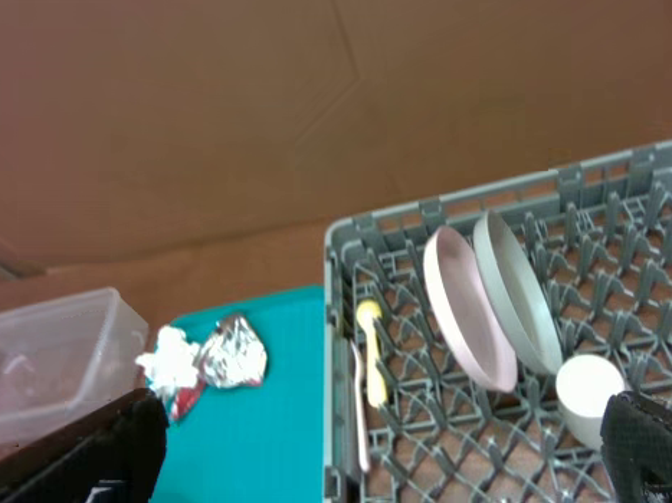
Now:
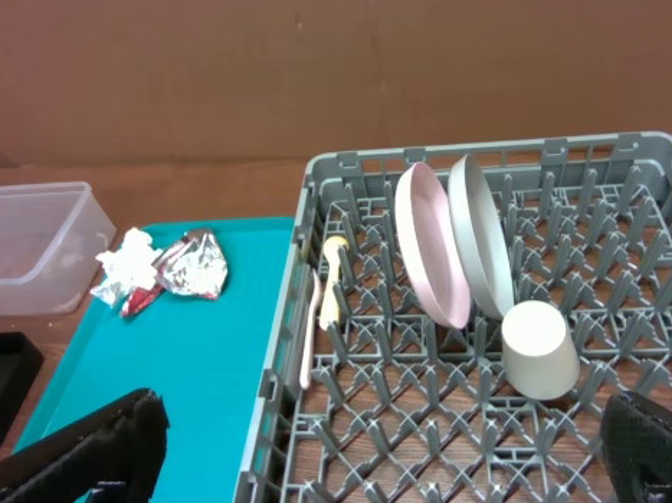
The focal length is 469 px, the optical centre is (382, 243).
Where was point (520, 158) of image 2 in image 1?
[536, 190]
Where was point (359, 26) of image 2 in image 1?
[351, 90]
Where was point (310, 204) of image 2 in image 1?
[335, 276]
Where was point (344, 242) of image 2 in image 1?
[376, 309]
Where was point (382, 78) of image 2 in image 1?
[382, 133]
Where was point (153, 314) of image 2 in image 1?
[201, 411]
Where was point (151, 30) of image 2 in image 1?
[150, 130]
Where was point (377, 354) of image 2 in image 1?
[431, 421]
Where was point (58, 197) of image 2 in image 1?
[89, 306]
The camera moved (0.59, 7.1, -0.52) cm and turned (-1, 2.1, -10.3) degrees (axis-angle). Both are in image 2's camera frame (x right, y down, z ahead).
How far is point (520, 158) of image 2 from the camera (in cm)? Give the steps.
Match in image 1: (536, 190)
Lens distortion: small
Corrected for the turn = (536, 190) rotated by (1, -2.1, 10.3) degrees = (525, 209)
Shift in y = 209 - 158 = 51 px
Pixels from centre = 209 - 243 = -34 px
Depth = (focal length * move down - pixels from centre * move ahead) / shift = (469 * 7.1 - (-34) * (-0.52)) / 51 = (3329.9 - 17.68) / 51 = 3312.22 / 51 = 64.9 cm
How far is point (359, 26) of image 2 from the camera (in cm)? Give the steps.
Match in image 1: (351, 90)
Lens distortion: small
Corrected for the turn = (351, 90) rotated by (1, -2.1, 10.3) degrees = (362, 76)
Shift in y = 76 - 26 = 50 px
Pixels from centre = 76 - 243 = -167 px
Depth = (focal length * move down - pixels from centre * move ahead) / shift = (469 * 7.1 - (-167) * (-0.52)) / 50 = (3329.9 - 86.84) / 50 = 3243.06 / 50 = 64.9 cm
